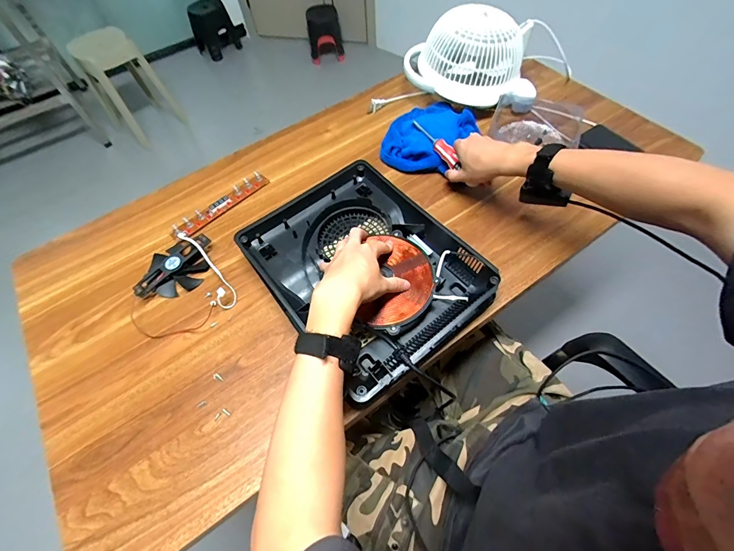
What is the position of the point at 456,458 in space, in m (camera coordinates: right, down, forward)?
(0.144, 0.293, 0.566)

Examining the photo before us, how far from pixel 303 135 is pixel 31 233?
197.4cm

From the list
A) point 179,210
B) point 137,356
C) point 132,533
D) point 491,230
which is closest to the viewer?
point 132,533

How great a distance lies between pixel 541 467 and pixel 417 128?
23.51 inches

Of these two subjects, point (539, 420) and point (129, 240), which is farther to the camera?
point (129, 240)

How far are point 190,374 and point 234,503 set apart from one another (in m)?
0.186

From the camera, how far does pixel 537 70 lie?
0.866 meters

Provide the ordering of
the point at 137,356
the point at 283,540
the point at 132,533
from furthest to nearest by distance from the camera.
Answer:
the point at 137,356, the point at 132,533, the point at 283,540

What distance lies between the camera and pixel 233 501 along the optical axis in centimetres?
43.7

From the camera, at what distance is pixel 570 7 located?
25.14 inches

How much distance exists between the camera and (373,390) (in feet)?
1.420

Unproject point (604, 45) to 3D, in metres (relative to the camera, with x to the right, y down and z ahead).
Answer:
(0.516, -0.499, 0.767)

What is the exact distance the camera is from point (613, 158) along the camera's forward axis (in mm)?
433

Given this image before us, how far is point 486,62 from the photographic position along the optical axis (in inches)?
29.35

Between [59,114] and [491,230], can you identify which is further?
[59,114]

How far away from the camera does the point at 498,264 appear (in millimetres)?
589

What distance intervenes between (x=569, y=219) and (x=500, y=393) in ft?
1.101

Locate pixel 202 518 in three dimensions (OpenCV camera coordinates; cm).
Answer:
(-20.0, 29.5, 42.9)

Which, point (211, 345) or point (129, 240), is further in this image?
point (129, 240)

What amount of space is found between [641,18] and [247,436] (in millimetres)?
973

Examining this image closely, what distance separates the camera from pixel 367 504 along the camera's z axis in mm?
548

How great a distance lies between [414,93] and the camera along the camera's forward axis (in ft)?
2.594

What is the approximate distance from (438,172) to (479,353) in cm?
35.8
